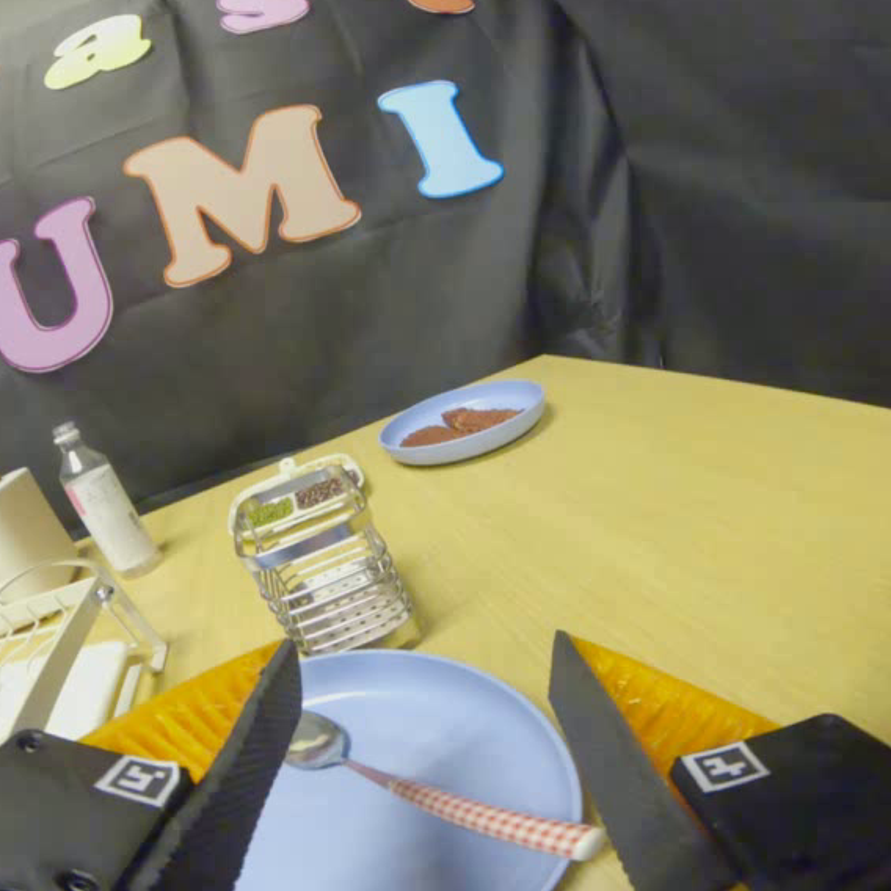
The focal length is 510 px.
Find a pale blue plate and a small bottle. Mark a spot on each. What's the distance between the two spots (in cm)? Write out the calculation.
Pale blue plate: at (496, 394), depth ~ 66.2 cm
Small bottle: at (98, 496), depth ~ 45.7 cm
Gap across the image ~ 45.6 cm
Depth gap = 66.2 - 45.7 = 20.5 cm
Straight-line distance = sqrt(gap across the image**2 + depth gap**2) = sqrt(45.6**2 + 20.5**2) = 50.0 cm
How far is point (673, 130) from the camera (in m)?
0.730
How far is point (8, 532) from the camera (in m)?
0.402
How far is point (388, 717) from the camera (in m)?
0.224
